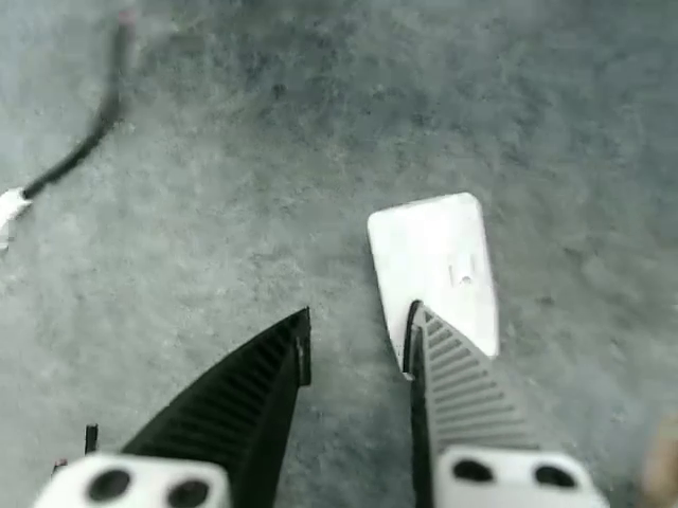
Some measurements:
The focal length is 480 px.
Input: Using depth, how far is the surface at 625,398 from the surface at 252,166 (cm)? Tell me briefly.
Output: About 13.0 cm.
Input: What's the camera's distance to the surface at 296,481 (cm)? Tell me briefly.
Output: Looks like 17.9 cm.
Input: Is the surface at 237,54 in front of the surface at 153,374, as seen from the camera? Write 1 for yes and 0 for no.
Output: 1
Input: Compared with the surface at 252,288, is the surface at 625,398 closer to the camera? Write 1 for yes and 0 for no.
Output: 1
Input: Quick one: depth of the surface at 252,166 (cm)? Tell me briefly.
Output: Looks like 16.2 cm.
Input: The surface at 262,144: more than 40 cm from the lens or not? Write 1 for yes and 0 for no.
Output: 0
